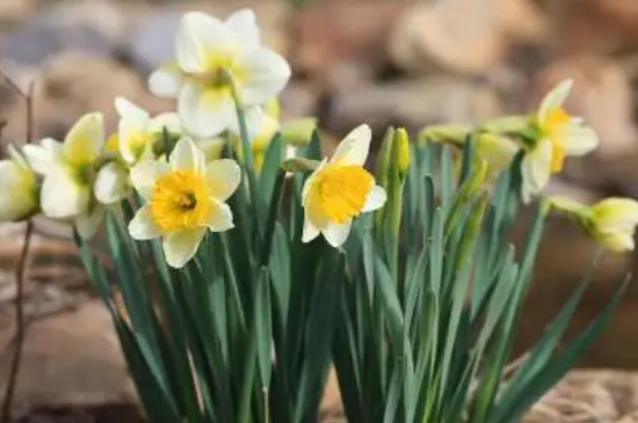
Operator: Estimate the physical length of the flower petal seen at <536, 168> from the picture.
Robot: Maybe 0.04 metres.
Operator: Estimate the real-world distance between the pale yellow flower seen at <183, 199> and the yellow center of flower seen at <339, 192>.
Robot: That's roughly 0.10 metres.
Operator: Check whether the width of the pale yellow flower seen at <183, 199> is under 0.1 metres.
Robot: yes
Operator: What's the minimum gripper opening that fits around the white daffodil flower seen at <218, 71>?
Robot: That'd be about 0.08 metres.
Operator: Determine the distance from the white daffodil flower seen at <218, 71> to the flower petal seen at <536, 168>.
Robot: 0.25 metres or so.
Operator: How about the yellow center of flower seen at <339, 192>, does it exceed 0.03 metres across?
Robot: yes
